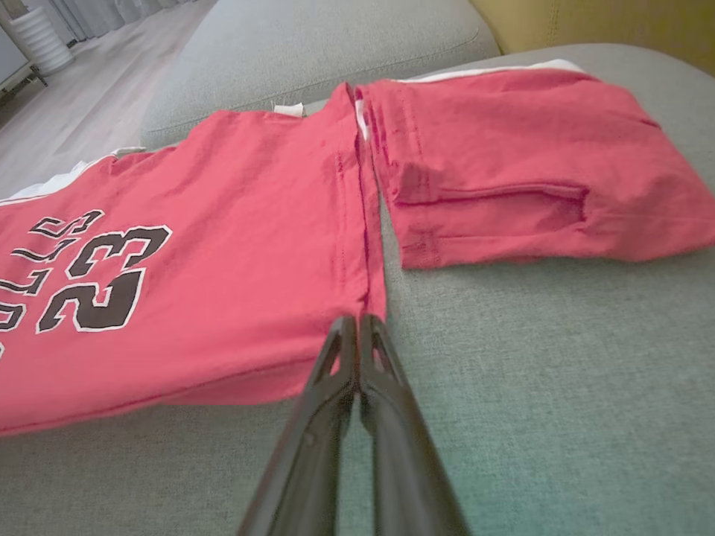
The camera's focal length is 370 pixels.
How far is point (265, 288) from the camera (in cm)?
20.1
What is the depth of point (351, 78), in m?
0.475
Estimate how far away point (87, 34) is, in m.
2.919
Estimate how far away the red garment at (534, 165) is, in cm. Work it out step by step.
True size ≈ 15.0 cm
Edges: (376, 171), (686, 161)
Apparent size = √((686 - 376)² + (171 - 161)²) = 310 px
Distance = focal length × true size / apparent size = 370 × 15.0 / 310 = 17.9 cm
